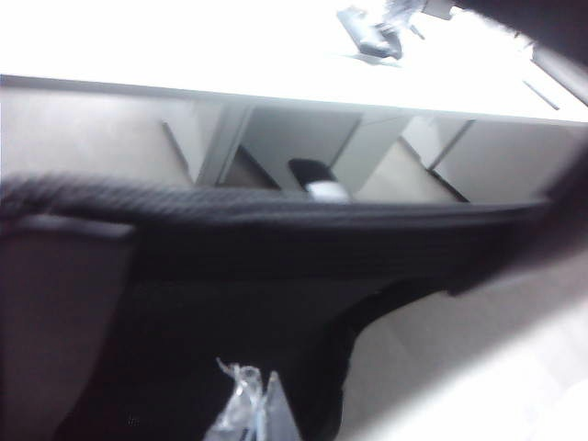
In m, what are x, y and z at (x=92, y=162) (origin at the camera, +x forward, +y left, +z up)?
(1.429, 0.714, 0.203)

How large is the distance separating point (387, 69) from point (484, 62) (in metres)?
0.710

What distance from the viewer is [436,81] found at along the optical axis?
1.078m

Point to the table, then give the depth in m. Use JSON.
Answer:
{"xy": [184, 54], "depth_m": 0.604}

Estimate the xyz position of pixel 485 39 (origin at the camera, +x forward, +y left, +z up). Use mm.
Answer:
(1480, -648, 642)

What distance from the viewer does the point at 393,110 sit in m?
0.849

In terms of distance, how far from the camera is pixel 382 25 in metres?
1.027

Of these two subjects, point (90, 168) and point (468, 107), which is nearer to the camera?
point (468, 107)

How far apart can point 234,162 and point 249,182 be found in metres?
0.119

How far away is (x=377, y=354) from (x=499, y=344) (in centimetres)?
77.4

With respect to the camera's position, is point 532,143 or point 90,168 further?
point 532,143

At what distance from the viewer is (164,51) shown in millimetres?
587

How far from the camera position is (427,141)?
2861mm

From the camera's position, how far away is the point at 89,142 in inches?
58.43

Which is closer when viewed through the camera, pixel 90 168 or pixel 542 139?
pixel 90 168

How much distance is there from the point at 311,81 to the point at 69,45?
38.4cm

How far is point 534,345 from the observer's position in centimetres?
218.4

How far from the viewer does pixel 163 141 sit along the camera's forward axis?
165.4 cm
